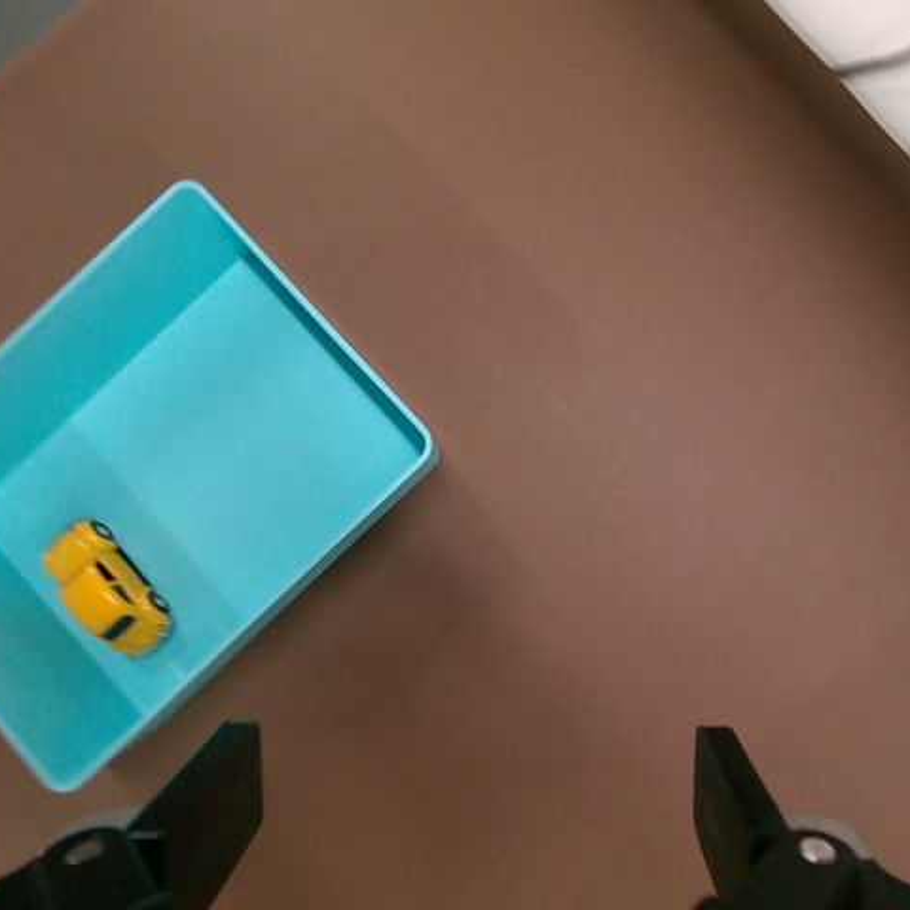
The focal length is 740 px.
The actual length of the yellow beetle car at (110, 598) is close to 10.6 centimetres.
